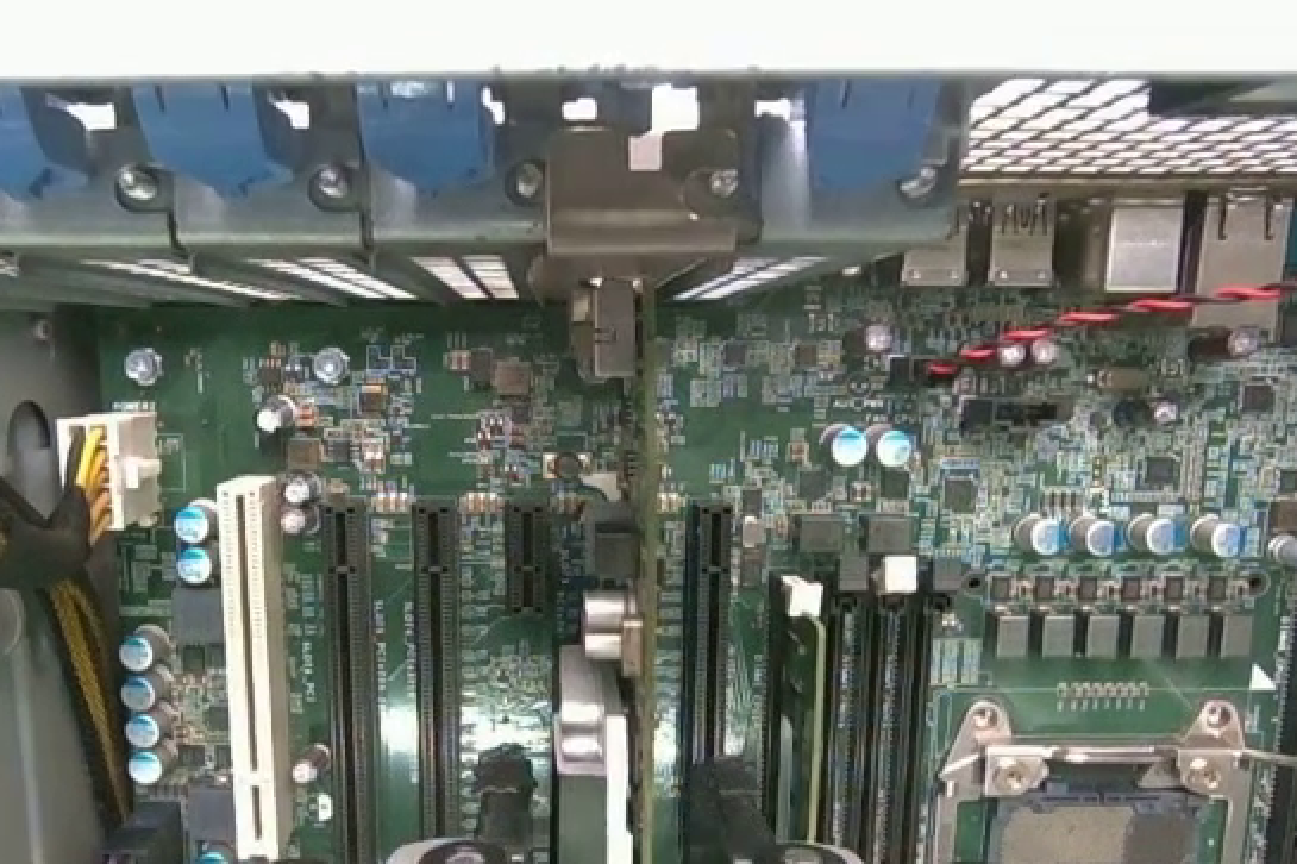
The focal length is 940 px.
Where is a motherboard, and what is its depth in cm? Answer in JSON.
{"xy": [972, 574], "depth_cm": 21.6}
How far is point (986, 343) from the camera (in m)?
0.181
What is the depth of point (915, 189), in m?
0.098
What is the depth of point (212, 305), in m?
0.205
